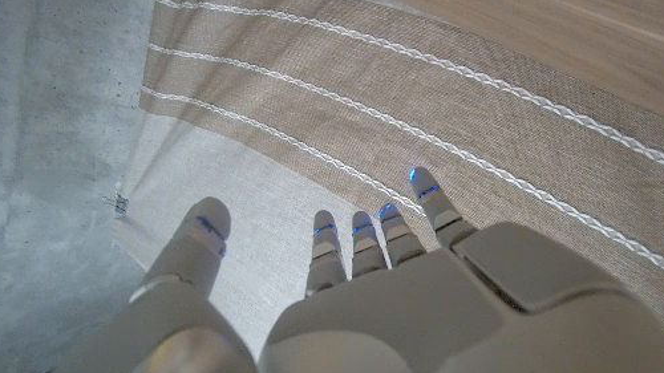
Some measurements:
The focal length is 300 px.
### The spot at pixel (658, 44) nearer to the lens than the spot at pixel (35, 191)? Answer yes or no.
yes

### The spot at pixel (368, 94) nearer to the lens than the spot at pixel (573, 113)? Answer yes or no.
no

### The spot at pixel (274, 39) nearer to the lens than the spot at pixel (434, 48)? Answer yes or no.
no

